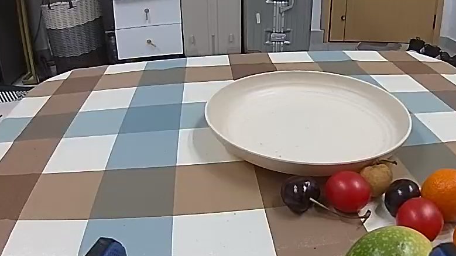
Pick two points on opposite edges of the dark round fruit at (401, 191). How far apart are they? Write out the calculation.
True span ≈ 2.7 cm
Opposite edges: (385, 206), (414, 181)
Span in the image = sqrt((414 - 385)^2 + (206 - 181)^2) = 38 px
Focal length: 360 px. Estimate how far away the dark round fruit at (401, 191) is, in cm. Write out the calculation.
Distance = focal length * true span / span in the image = 360 * 2.7 / 38 = 25.6 cm
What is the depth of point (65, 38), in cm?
155.1
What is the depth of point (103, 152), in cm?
31.0
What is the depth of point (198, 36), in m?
1.711
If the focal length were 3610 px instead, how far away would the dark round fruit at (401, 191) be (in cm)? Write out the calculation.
Distance = focal length * true span / span in the image = 3610 * 2.7 / 38 = 256.5 cm
